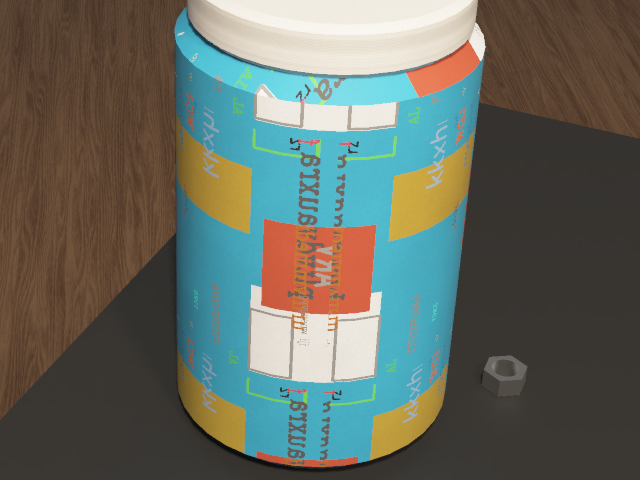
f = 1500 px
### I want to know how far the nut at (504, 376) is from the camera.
The nut at (504, 376) sits about 19.1 in away.

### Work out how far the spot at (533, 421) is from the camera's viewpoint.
Close to 18.8 in.

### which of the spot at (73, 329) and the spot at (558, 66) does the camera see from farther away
Probably the spot at (558, 66).

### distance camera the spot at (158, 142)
It's about 62.5 in away.

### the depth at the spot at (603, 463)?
Its depth is about 18.2 in.

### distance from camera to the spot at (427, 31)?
The depth is 15.0 in.

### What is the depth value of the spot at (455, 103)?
It's roughly 15.6 in from the lens.

